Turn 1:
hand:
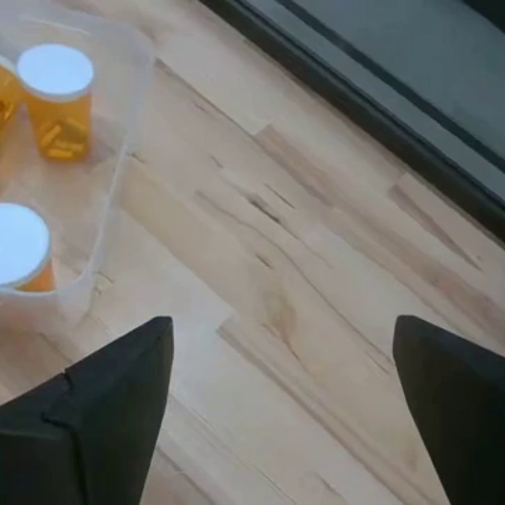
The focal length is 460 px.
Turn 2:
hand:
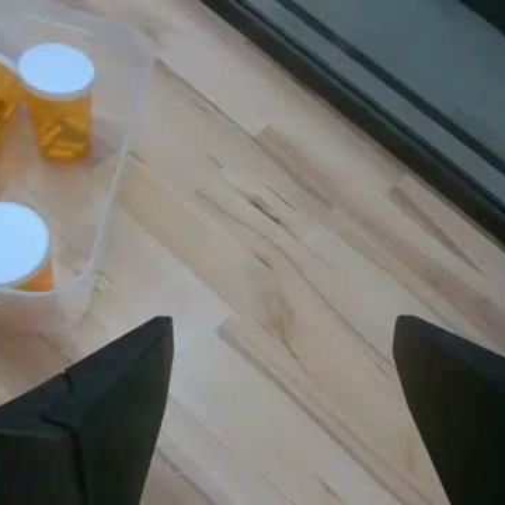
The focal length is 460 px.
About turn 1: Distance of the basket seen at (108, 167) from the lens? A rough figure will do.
approximately 34 cm
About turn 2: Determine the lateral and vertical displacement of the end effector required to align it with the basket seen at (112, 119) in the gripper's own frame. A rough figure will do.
left by 11 cm and up by 3 cm
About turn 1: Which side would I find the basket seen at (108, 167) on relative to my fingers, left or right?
left
